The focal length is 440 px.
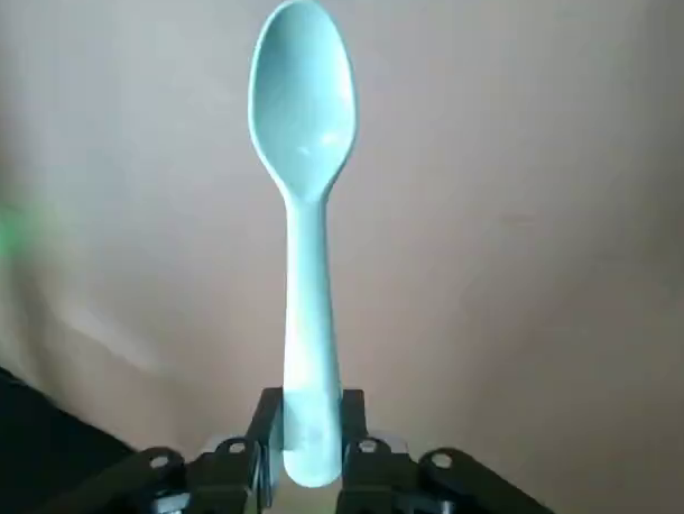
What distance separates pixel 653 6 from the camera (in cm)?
20.2

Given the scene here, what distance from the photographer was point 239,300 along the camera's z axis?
44.2 cm

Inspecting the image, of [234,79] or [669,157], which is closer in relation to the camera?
[669,157]

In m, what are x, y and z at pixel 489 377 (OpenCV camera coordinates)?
(0.122, 0.099, 0.358)

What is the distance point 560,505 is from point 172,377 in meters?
0.48

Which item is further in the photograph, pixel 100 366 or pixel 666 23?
pixel 100 366

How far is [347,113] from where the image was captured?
0.14m

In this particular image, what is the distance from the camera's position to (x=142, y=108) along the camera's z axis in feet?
1.20

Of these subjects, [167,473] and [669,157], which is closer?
[167,473]

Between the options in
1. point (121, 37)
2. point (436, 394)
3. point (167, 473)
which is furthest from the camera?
point (436, 394)

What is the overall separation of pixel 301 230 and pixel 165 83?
0.894 ft

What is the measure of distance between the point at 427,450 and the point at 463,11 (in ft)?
1.28

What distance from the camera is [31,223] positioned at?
1.773 ft

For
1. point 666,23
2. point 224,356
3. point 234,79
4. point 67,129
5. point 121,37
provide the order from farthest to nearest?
1. point 224,356
2. point 67,129
3. point 121,37
4. point 234,79
5. point 666,23

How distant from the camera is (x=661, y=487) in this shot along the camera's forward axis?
0.34 meters

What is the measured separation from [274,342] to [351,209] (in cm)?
19.4

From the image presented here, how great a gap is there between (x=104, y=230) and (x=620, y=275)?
1.599 ft

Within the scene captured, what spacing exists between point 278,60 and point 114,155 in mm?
343

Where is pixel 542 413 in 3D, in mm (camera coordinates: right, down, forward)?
(164, 128, 354)

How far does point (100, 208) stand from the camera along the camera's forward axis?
18.22 inches

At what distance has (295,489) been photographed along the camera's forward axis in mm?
607

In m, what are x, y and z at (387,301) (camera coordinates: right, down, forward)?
(0.038, 0.037, 0.361)

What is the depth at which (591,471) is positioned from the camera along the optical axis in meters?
0.36
